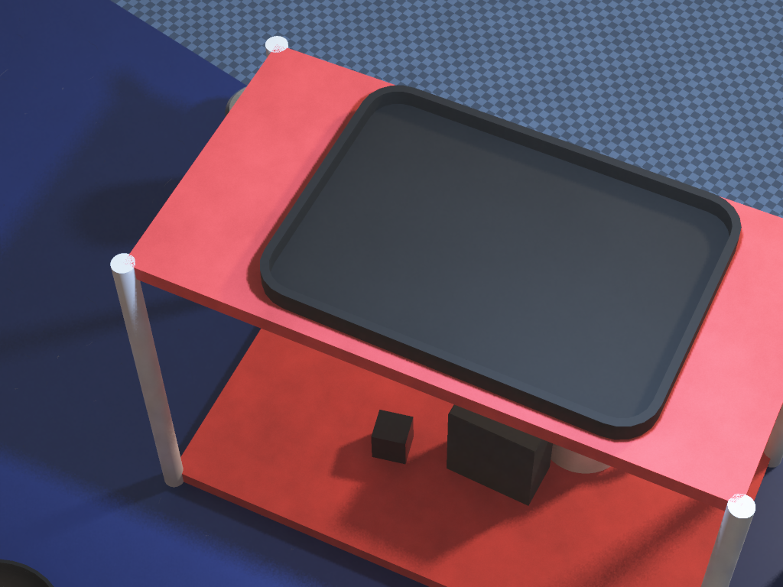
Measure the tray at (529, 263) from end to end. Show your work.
Real size ≈ 29.1 cm
Endpoints: (313, 176), (698, 331)
Apparent size = sqrt((698 - 313)^2 + (331 - 176)^2) = 415 px
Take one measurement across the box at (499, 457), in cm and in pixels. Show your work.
Real size ≈ 8.6 cm
Endpoints: (448, 437), (543, 475)
Apparent size = sqrt((543 - 448)^2 + (475 - 437)^2) = 102 px
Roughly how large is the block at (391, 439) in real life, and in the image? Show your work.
Real size ≈ 4.0 cm
Endpoints: (387, 459), (397, 413)
Apparent size = sqrt((397 - 387)^2 + (459 - 413)^2) = 47 px
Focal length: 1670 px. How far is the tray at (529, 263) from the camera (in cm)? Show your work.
Distance from the camera = focal length * real size / apparent size = 1670 * 29.1 / 415 = 117.1 cm
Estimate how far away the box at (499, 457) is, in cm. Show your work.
Distance from the camera = focal length * real size / apparent size = 1670 * 8.6 / 102 = 140.8 cm
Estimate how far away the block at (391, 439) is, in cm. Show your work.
Distance from the camera = focal length * real size / apparent size = 1670 * 4.0 / 47 = 142.1 cm
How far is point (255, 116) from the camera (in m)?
1.238
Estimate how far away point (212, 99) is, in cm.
165.9
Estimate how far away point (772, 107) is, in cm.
282.2
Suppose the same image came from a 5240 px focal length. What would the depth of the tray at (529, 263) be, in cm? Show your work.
Distance from the camera = focal length * real size / apparent size = 5240 * 29.1 / 415 = 367.4 cm
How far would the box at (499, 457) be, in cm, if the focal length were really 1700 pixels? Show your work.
Distance from the camera = focal length * real size / apparent size = 1700 * 8.6 / 102 = 143.3 cm
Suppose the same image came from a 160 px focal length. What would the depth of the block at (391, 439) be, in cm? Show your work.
Distance from the camera = focal length * real size / apparent size = 160 * 4.0 / 47 = 13.6 cm
